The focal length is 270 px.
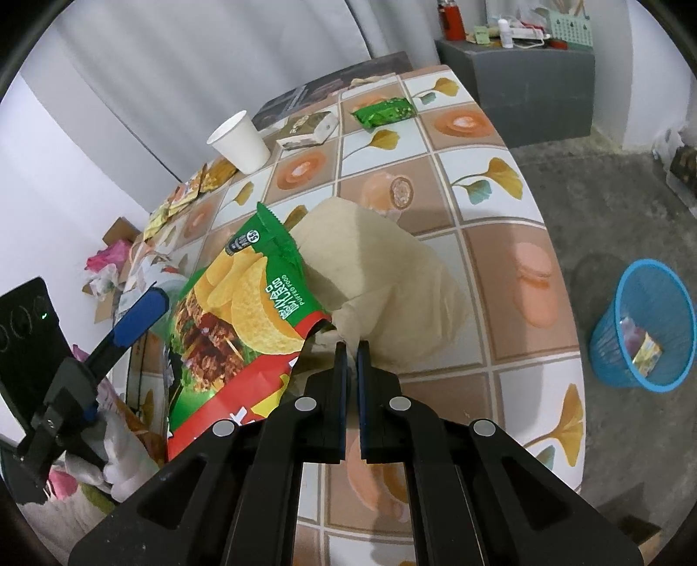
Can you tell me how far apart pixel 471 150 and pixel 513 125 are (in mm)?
804

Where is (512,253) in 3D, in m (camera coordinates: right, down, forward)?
(0.101, -0.023, 0.154)

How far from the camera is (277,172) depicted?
319mm

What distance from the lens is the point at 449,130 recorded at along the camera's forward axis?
0.770 ft

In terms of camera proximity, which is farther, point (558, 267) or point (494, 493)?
point (558, 267)

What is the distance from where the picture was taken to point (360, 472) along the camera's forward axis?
0.409 feet

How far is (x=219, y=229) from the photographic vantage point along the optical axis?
31.3 centimetres

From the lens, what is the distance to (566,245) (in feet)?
1.865

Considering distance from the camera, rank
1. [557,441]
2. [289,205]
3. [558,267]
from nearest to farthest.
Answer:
1. [557,441]
2. [558,267]
3. [289,205]

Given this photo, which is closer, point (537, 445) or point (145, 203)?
point (537, 445)

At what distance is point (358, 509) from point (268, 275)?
0.451 feet

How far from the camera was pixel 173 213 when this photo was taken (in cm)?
43.2

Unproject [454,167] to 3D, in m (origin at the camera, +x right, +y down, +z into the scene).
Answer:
(0.085, -0.105, 0.207)

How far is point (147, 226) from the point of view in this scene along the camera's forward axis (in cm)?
45.8

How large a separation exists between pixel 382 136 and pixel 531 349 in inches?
10.27

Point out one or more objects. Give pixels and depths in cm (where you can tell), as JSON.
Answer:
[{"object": "small box", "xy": [309, 129], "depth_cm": 29.5}, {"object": "white paper cup", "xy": [241, 142], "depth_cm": 30.5}, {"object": "blue waste basket", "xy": [645, 327]}, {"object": "crumpled beige paper towel", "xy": [392, 279], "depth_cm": 11.5}, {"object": "tiled table", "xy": [492, 261], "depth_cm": 15.6}, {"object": "green wrapper", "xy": [384, 111], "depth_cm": 26.5}]

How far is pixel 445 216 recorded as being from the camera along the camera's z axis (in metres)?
0.186

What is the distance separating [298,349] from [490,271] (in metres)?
0.123
